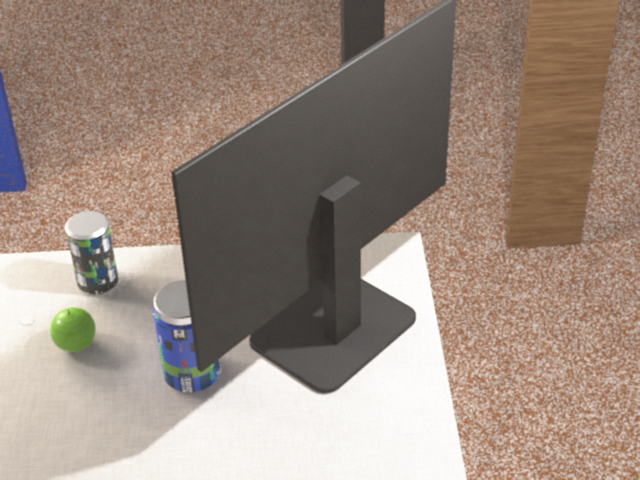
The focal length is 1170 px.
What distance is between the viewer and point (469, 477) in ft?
8.182

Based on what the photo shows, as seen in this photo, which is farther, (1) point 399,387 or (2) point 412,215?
(2) point 412,215

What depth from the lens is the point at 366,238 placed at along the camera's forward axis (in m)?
1.711

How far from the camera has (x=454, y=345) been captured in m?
2.793

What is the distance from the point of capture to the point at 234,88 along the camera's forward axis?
12.043 ft

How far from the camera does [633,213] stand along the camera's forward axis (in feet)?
10.349

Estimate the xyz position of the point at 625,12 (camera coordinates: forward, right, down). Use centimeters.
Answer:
(397.2, 103.7, -77.3)

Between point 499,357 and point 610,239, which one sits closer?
point 499,357

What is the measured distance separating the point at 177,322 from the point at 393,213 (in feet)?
1.224

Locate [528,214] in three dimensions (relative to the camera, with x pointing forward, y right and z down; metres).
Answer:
(2.981, 0.531, -0.065)

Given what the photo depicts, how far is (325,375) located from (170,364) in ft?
0.728

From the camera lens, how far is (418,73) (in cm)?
162.5

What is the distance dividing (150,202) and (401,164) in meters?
1.653

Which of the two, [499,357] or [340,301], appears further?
[499,357]

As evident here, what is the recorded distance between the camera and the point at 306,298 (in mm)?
1803

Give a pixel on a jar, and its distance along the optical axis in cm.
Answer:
(179, 341), 160.0 cm

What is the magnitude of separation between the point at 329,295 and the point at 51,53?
2.465m

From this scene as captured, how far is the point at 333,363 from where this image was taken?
1.697 meters

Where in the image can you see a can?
(92,252)
